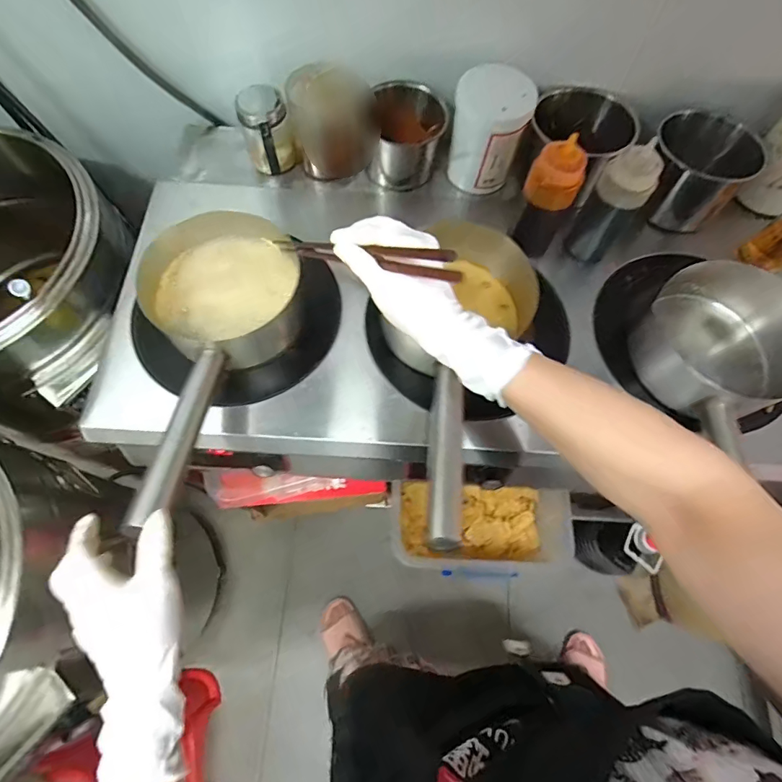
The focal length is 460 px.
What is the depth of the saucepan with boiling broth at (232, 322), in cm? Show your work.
Opposite edges: (187, 219), (171, 505)
Actual span ~ 35.2 cm
Span in pixels = sqrt((187 - 171)**2 + (505 - 219)**2) = 286 px
Distance from the camera = focal length * actual span / span in pixels = 460 * 35.2 / 286 = 56.6 cm
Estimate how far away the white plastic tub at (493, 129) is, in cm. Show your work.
Opposite edges: (506, 64), (466, 193)
Actual span ~ 20.2 cm
Span in pixels = sqrt((506 - 466)**2 + (193 - 64)**2) = 135 px
Distance from the camera = focal length * actual span / span in pixels = 460 * 20.2 / 135 = 68.8 cm
